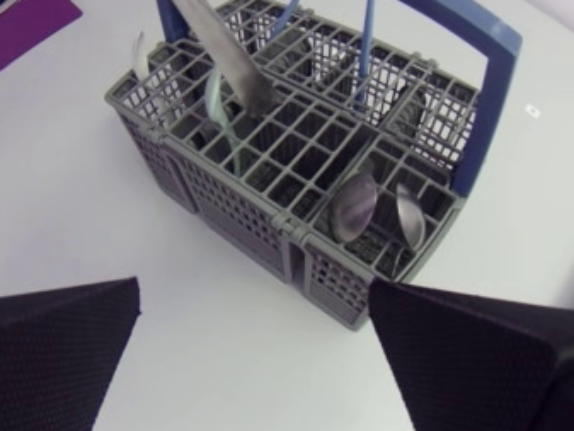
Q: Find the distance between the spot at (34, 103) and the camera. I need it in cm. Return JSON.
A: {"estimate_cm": 40.3}
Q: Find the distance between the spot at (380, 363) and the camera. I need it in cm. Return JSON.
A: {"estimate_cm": 25.9}
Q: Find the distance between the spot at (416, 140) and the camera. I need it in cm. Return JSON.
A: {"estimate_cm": 19.8}
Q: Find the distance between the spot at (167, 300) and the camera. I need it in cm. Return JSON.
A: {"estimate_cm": 28.6}
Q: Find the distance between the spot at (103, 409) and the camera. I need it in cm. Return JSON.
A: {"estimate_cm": 24.4}
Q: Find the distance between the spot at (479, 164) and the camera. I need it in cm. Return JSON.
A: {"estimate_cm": 16.0}
